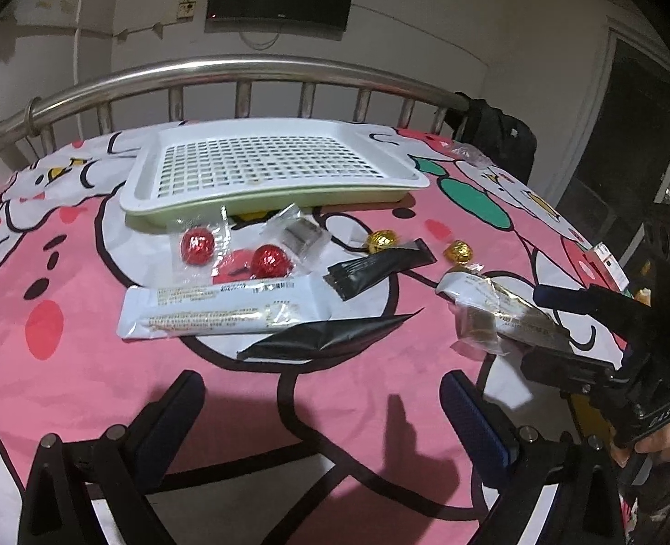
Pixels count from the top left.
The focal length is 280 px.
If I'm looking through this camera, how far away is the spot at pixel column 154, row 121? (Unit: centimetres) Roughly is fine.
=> 41 cm
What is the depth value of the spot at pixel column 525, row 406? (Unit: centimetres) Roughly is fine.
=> 15 cm
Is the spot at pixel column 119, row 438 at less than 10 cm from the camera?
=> yes
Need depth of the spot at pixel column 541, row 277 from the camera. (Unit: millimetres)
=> 282 mm
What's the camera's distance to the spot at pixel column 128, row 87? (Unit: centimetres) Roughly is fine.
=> 32 cm
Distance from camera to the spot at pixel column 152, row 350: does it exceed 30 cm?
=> no
